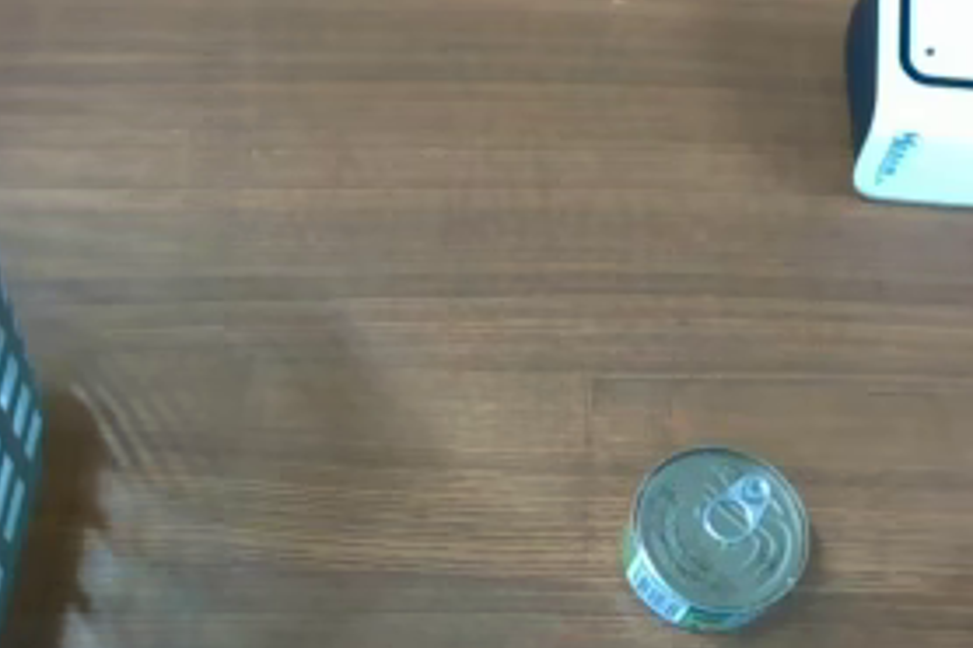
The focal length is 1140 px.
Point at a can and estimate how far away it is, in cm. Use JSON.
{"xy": [715, 523], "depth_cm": 48.0}
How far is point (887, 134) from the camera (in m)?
0.556
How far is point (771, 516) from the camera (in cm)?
48.0
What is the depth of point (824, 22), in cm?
65.1
